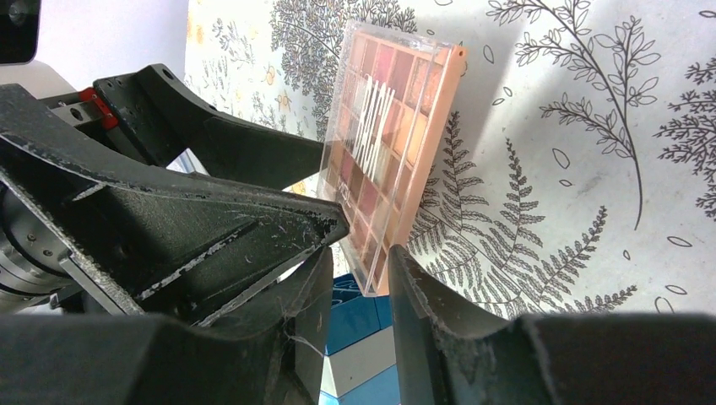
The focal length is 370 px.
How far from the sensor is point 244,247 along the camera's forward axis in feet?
0.46

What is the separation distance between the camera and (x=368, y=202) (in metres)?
0.16

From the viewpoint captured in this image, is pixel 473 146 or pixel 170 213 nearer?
pixel 170 213

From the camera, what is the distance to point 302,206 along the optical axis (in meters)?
0.14

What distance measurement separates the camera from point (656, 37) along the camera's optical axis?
108 mm

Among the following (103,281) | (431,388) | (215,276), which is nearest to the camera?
(431,388)

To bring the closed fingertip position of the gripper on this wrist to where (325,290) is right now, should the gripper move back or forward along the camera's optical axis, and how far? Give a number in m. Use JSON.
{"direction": "back", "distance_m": 0.031}

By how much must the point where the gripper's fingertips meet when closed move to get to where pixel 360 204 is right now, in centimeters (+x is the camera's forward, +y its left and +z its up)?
(2.2, 0.0, 1.9)

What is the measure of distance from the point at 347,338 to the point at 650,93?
0.15 meters

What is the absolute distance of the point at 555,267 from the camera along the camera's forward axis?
0.463ft

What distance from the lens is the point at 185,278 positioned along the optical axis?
0.462 feet

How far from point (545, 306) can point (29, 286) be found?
0.23 metres

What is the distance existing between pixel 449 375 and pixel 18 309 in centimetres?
23.1

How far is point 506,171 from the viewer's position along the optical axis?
151 mm

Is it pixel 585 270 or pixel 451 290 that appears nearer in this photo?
pixel 451 290

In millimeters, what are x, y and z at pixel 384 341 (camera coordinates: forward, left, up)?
(181, -11, -67)

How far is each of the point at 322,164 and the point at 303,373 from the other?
0.520 feet

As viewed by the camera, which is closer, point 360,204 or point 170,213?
point 170,213

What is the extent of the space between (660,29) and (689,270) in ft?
0.24

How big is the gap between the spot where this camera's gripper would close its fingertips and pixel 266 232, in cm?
3.8

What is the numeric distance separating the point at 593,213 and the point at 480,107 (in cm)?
6.1

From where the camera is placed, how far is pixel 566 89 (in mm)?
128

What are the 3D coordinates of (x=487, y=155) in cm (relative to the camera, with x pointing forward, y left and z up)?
(15.7, -5.4, 2.2)

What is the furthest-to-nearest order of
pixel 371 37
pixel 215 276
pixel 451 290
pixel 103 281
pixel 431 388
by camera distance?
pixel 371 37, pixel 215 276, pixel 103 281, pixel 451 290, pixel 431 388

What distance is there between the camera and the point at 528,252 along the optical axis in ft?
0.49

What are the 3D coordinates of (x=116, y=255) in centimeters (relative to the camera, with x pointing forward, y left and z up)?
(12.6, 8.5, -1.7)

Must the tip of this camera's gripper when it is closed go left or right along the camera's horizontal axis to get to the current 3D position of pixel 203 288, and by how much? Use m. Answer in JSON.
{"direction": "left", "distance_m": 0.062}
